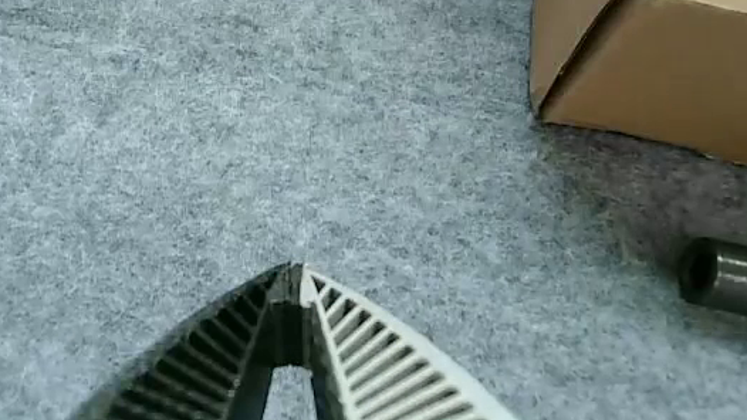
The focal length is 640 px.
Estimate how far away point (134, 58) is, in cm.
19.0
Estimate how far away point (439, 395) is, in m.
0.089
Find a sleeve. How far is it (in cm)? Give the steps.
Pixel: (730, 275)
Edge pixels: (724, 309), (740, 244)
Span in the image = √((740 - 724)² + (309 - 244)²) = 67 px
Real span ≈ 1.7 cm
Depth = focal length · real span / span in the image = 640 · 1.7 / 67 = 16.2 cm
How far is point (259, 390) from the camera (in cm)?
10.5
